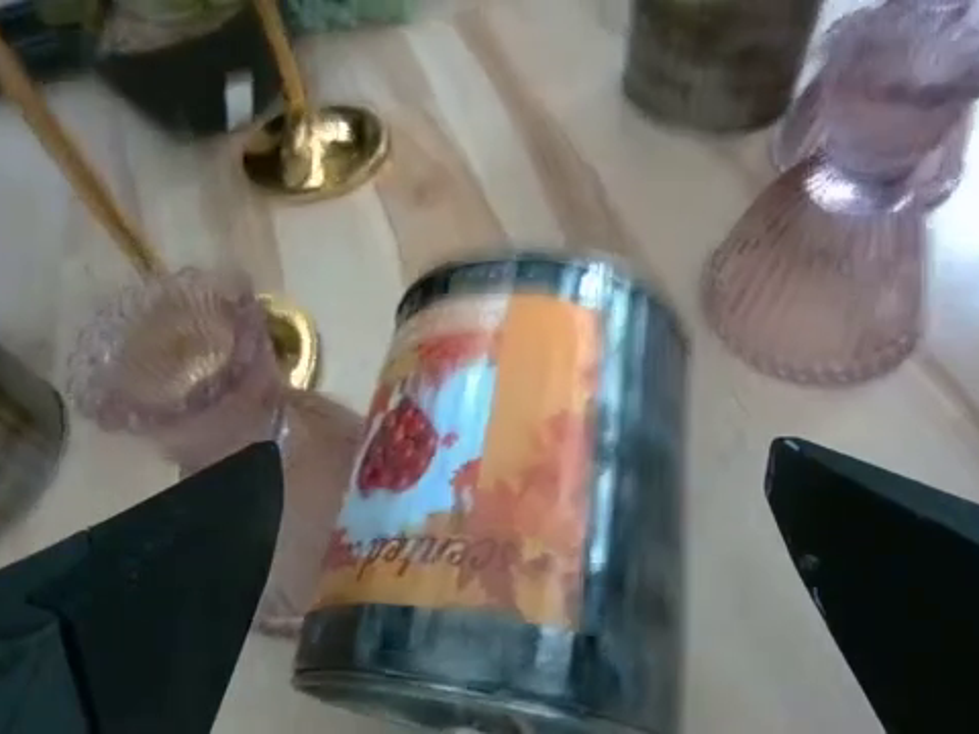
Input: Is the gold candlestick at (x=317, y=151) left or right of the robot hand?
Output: I'd say left.
